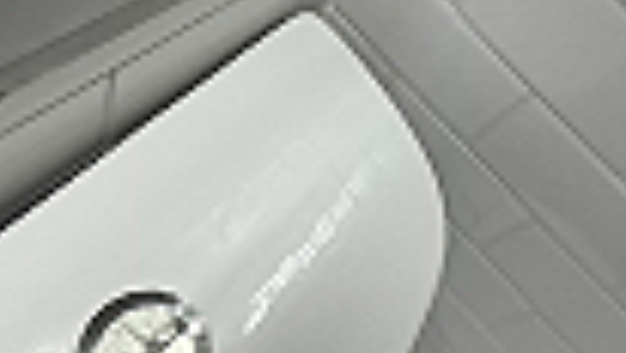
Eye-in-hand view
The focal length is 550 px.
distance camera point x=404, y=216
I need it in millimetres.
Approximately 361 mm.
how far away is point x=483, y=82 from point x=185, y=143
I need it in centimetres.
Approximately 21.3 cm.
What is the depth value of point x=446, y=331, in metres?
Approximately 0.584 m.
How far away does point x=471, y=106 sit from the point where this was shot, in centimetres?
Approximately 40.7 cm.
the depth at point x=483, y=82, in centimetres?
Approximately 38.9 cm.
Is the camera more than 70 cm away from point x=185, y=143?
No.
